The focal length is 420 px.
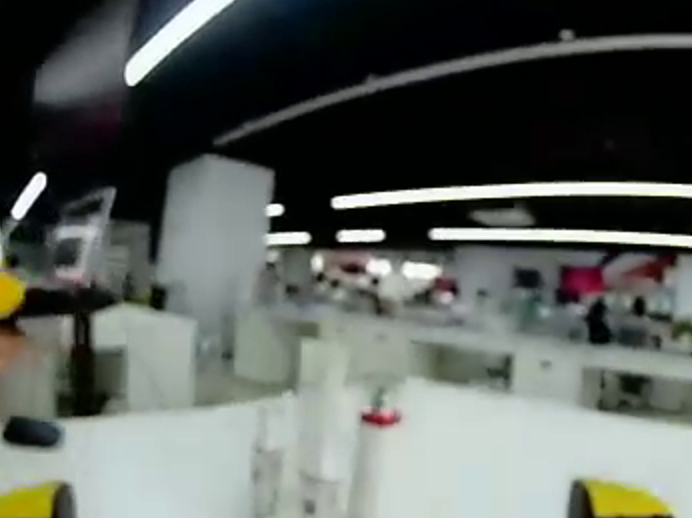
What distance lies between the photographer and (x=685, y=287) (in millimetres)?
3961

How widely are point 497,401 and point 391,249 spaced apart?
4954 millimetres

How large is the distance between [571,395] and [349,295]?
3410 millimetres

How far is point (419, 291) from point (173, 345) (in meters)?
3.653

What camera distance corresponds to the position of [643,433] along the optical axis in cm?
74.7

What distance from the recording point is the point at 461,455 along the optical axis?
0.643 meters

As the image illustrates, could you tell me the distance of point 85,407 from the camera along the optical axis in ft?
3.161

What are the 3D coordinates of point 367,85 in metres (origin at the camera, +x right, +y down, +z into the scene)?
(0.174, -1.376, 3.153)

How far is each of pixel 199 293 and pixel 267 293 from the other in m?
0.782

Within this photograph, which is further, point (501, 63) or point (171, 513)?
point (501, 63)

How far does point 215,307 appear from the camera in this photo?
4257 mm

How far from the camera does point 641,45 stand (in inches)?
75.60

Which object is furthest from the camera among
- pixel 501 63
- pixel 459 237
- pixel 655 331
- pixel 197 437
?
pixel 459 237

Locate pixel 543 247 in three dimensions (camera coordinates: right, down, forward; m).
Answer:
(2.616, -0.206, 5.229)

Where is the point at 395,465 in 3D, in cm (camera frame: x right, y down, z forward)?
(7.7, 30.9, 58.5)

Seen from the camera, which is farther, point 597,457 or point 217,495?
point 597,457

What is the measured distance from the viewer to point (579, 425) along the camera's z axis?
832 millimetres

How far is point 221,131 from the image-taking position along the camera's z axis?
4459 millimetres

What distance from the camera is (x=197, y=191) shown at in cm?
432.2

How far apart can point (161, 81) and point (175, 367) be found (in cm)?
278.0

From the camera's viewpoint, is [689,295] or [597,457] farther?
[689,295]

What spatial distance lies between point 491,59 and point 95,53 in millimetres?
2590

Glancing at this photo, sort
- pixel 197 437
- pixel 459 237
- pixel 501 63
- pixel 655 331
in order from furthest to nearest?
pixel 459 237, pixel 655 331, pixel 501 63, pixel 197 437
